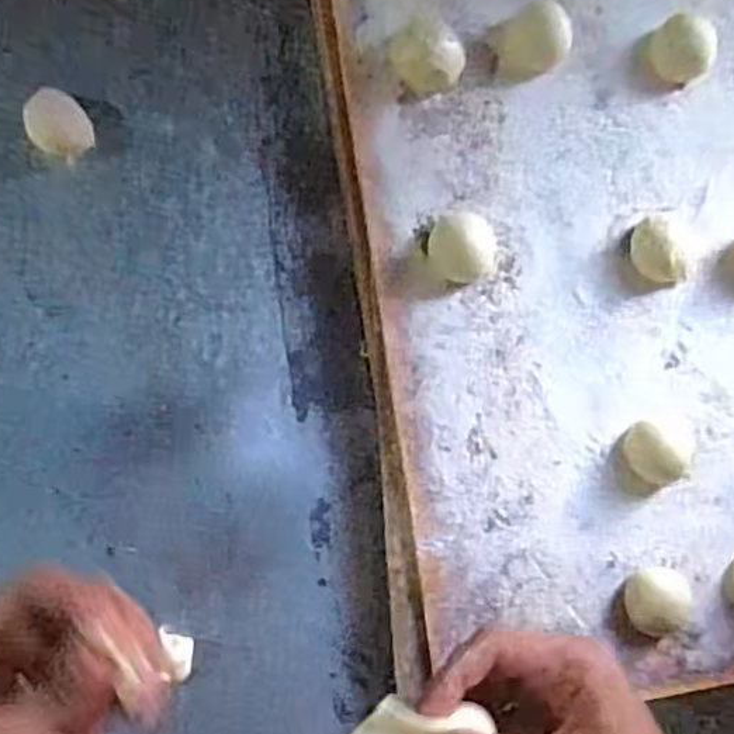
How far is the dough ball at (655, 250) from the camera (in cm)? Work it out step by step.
Edges: (659, 214), (659, 287)
True size ≈ 4.0 cm
Size in pixels = 287 − 214 = 73 px
Focal length ≈ 850 px
Distance from the camera = focal length × true size ÷ size in pixels = 850 × 4.0 ÷ 73 = 46.6 cm
